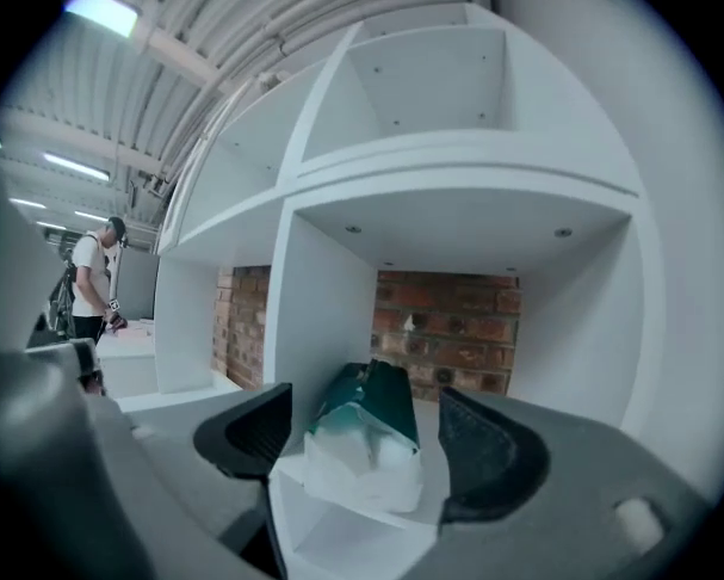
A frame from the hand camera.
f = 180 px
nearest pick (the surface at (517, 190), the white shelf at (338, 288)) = The surface at (517, 190)
